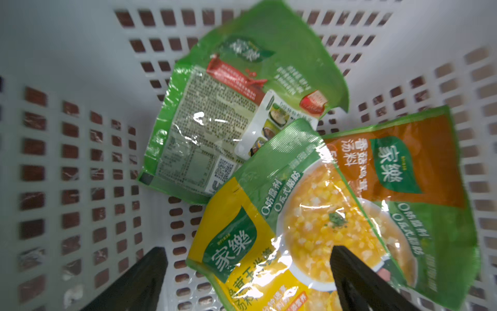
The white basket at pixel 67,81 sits twelve centimetres from the gripper's fingertips.
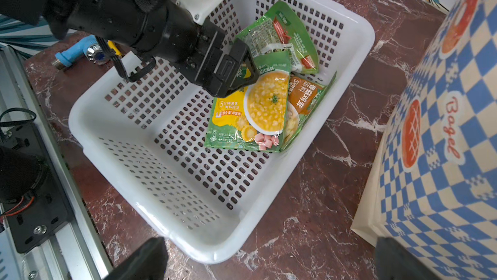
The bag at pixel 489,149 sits eleven centimetres from the gripper's fingertips.
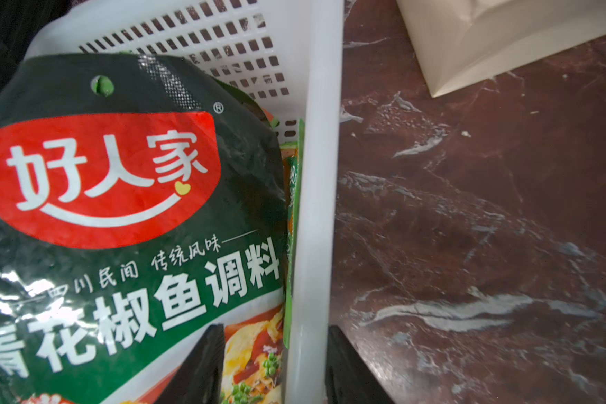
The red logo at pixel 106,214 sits eight centimetres from the gripper's fingertips.
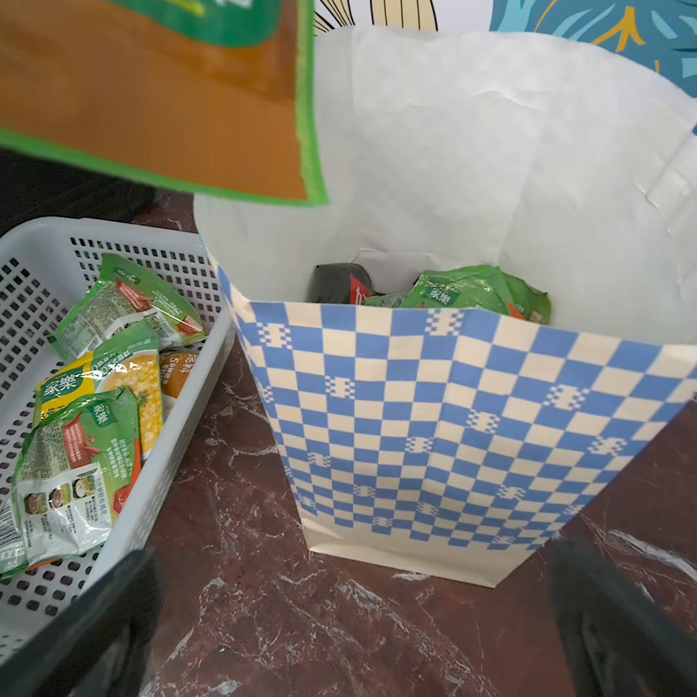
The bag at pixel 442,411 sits eight centimetres from the gripper's fingertips.
